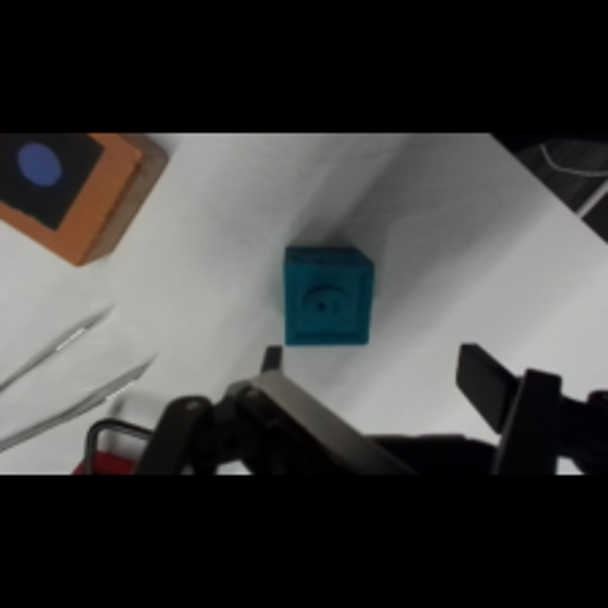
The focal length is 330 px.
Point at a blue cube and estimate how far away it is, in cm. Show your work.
Location: (327, 291)
Opposite edges: (286, 297), (370, 297)
Size in pixels = 370 - 286 = 84 px
True size ~ 5.3 cm
Distance from the camera = focal length * true size / size in pixels = 330 * 5.3 / 84 = 20.8 cm
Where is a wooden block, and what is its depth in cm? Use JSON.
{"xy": [74, 194], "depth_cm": 19.2}
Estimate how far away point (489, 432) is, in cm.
32.0
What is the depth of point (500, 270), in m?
0.26
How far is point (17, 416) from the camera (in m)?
0.28
